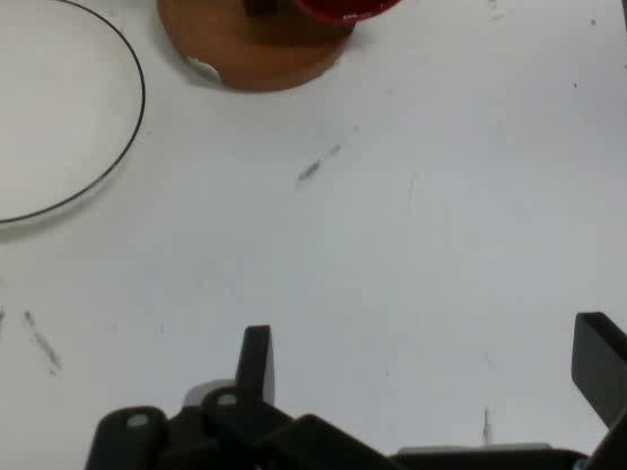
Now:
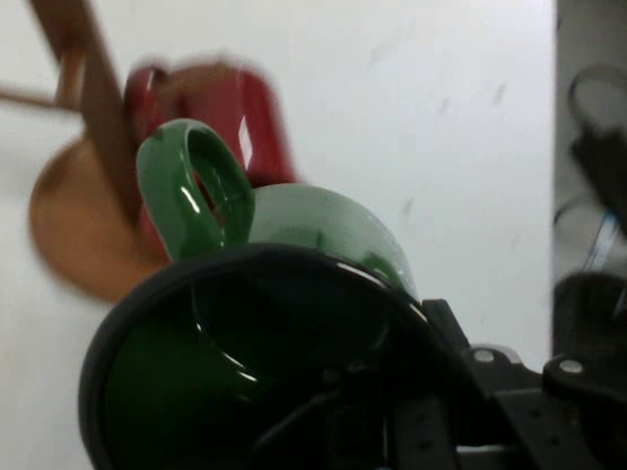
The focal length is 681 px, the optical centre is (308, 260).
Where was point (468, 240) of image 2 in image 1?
[553, 22]
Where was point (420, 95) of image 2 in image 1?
out of view
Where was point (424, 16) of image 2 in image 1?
out of view
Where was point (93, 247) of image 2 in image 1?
[221, 35]
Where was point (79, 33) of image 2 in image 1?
out of view
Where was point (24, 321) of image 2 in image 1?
[166, 101]
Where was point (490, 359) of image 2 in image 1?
on the gripper
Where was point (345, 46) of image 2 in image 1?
out of view
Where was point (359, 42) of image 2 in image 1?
out of view
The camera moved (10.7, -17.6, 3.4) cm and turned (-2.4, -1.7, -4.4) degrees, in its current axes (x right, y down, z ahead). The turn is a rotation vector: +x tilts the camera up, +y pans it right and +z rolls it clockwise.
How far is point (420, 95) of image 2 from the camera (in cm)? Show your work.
In image 1: out of view, so can't triangulate
Estimated depth ≈ 53.2 cm
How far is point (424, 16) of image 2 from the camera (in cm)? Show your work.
In image 1: out of view, so can't triangulate
Estimated depth ≈ 56.2 cm
